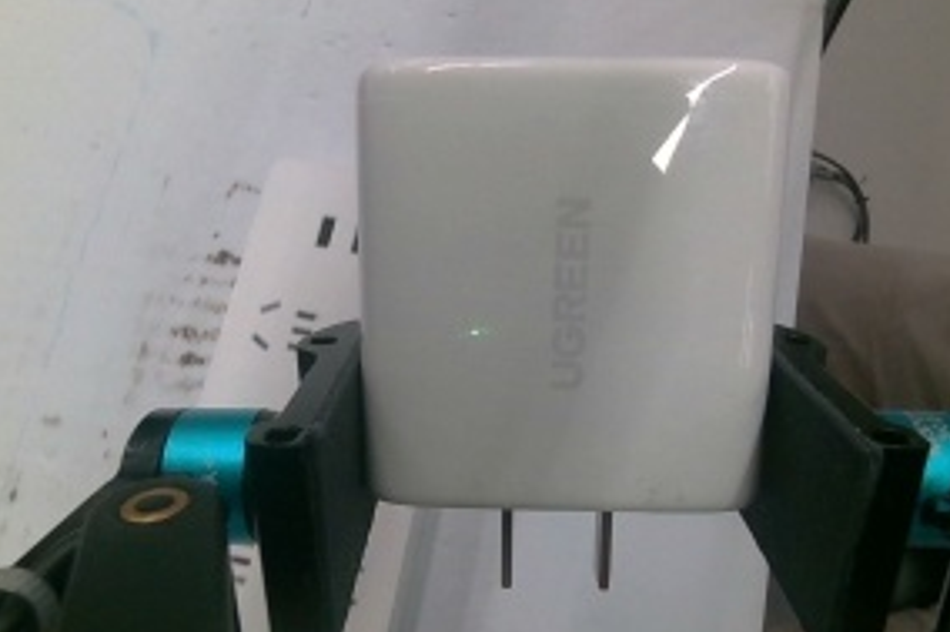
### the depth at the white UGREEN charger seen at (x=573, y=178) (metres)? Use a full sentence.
In this image, the depth of the white UGREEN charger seen at (x=573, y=178) is roughly 0.09 m.

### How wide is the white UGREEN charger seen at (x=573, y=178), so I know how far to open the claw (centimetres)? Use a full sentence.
The estimated width of the white UGREEN charger seen at (x=573, y=178) is 5 cm.

